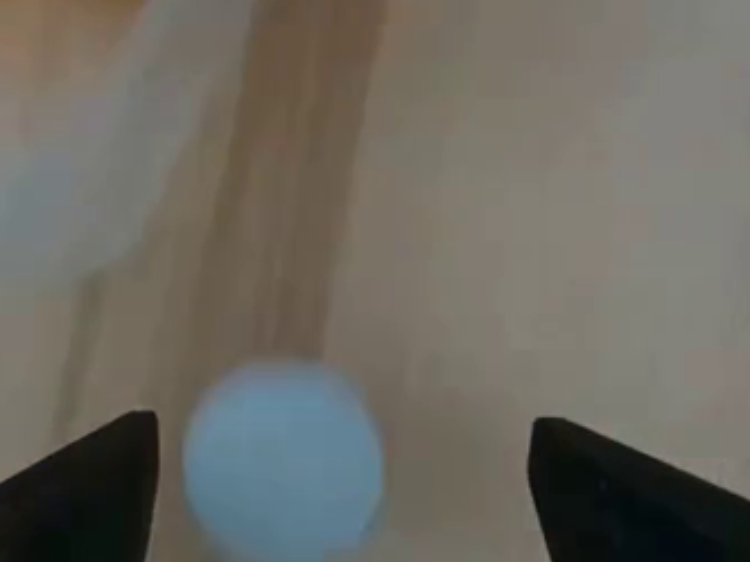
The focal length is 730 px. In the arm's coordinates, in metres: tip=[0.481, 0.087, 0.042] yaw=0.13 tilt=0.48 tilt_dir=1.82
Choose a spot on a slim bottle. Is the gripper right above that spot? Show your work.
Slim bottle: pixel (285, 470)
Where the gripper would land: (360, 457)
Offset right in the picture ≈ -0.010 m
Offset up in the picture ≈ -0.002 m
Picture right, in the arm's axes = (cos(yaw), sin(yaw)) = (cos(0.13), sin(0.13)) = (0.992, 0.130)
Picture up, in the arm's axes = (-sin(yaw), cos(yaw)) = (-0.130, 0.992)
Move = offset right × picture right + offset up × picture up = -0.010 × (0.992, 0.130) + (-0.002) × (-0.130, 0.992) = (-0.010, -0.003) m
New position = tip + move = (0.481, 0.087) + (-0.010, -0.003) = (0.471, 0.084) m
Distance to move = √((-0.010)² + (-0.003)²) = 0.010 m
Lined up (within 0.02 m)? 0.010 < 0.02, so yes
